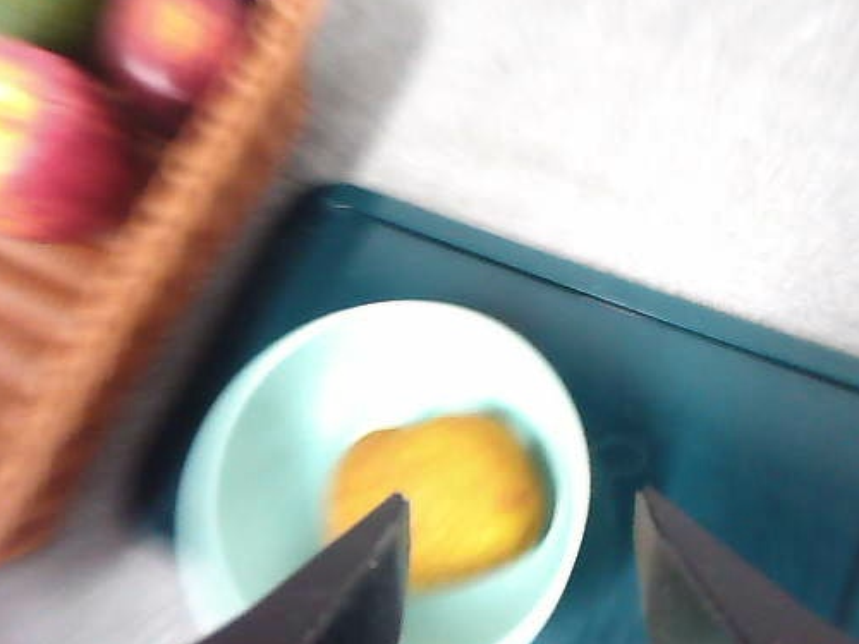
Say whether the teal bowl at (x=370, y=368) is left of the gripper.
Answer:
yes
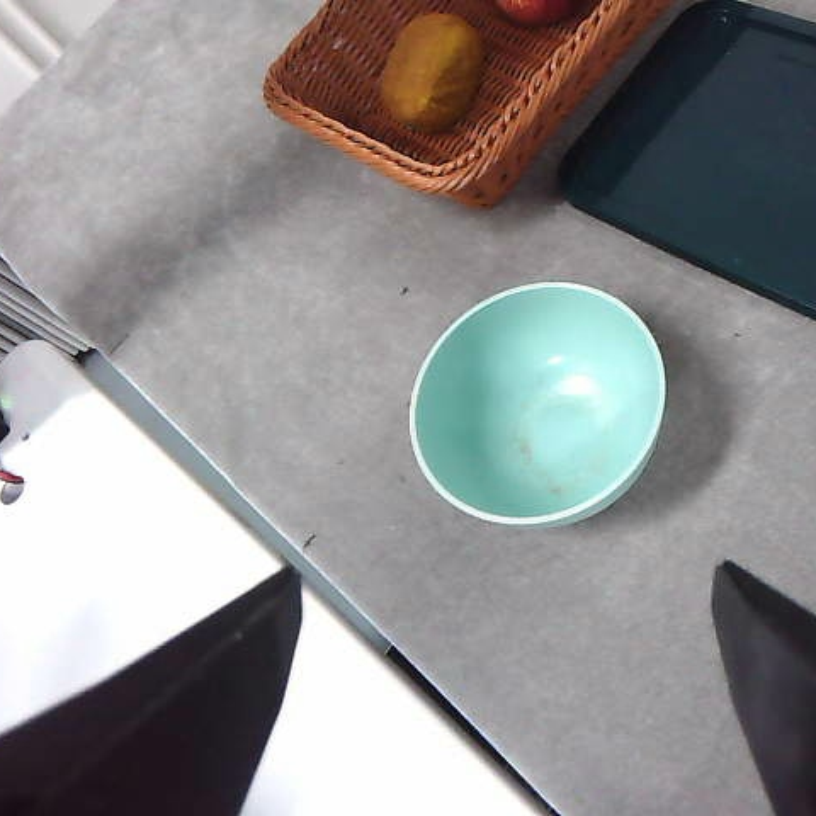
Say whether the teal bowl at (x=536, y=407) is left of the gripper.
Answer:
no
